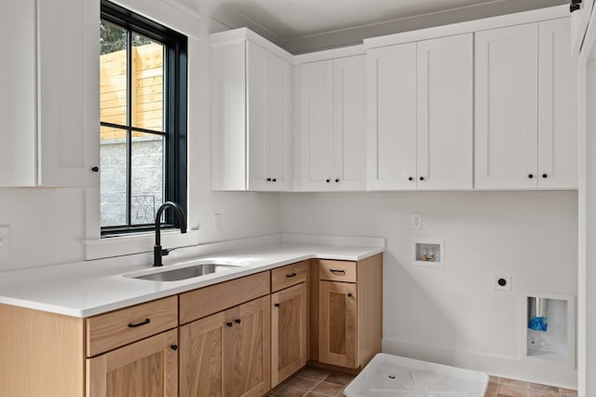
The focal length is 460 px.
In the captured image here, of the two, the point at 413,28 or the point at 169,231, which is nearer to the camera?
the point at 169,231

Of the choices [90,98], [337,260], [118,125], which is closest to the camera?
[90,98]

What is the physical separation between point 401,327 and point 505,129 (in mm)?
1612

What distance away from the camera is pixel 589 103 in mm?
1213

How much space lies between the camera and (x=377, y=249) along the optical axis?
136 inches

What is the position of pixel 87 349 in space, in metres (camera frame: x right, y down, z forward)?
(-0.75, 0.54, 1.64)

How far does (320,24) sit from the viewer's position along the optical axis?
141 inches

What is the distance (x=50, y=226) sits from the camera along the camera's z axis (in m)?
2.17

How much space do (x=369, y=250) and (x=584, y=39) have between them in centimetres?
237

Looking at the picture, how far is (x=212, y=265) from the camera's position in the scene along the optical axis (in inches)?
111

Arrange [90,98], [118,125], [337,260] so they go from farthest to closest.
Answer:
[337,260] → [118,125] → [90,98]

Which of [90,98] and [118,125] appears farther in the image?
[118,125]

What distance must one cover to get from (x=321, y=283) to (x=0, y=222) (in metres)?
1.92

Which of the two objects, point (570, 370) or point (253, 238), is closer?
point (570, 370)

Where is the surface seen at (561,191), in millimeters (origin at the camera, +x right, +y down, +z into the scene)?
(1689, -45, 2979)

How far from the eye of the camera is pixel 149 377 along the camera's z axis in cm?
190

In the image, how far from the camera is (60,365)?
66.8 inches

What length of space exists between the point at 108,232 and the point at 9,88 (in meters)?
0.96

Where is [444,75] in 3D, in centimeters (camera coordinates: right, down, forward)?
(95, -80, 299)

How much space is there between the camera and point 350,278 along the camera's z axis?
10.1 ft

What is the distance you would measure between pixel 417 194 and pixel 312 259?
930mm

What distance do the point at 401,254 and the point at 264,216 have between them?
1122mm

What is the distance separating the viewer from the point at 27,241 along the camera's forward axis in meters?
2.08
